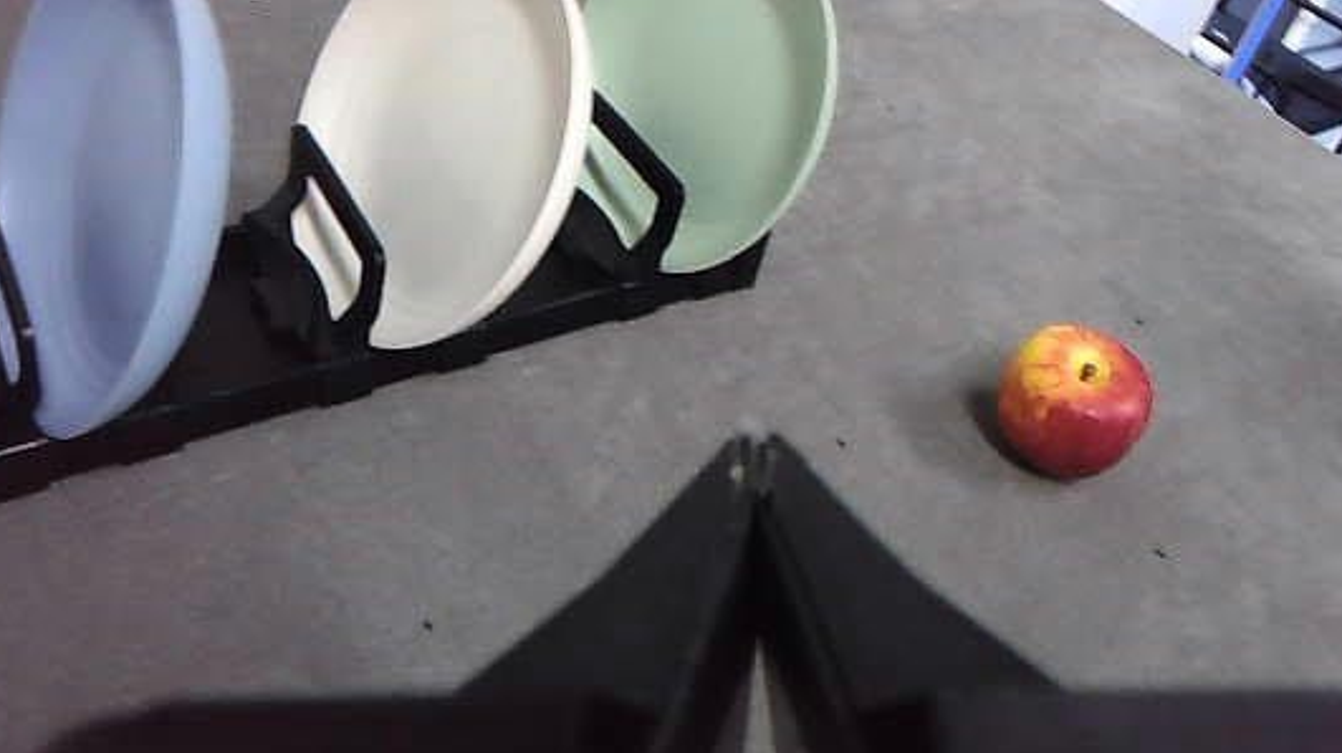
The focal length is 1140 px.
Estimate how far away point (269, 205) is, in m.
0.57
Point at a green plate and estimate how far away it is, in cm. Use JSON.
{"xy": [711, 24], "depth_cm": 62.9}
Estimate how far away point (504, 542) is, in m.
0.49
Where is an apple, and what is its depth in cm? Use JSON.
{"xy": [1075, 390], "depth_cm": 55.5}
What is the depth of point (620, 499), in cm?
51.7
